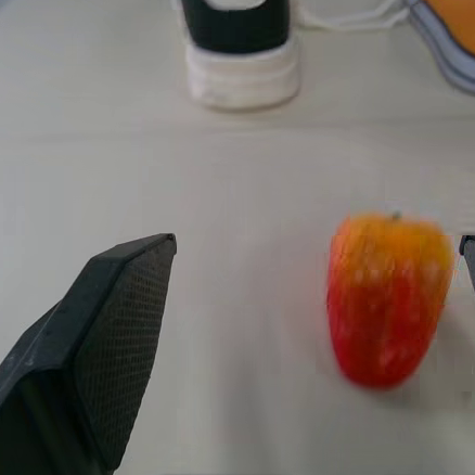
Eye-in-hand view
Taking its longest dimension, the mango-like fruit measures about 69mm.
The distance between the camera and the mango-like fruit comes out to 155mm.
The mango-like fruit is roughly 44mm across.
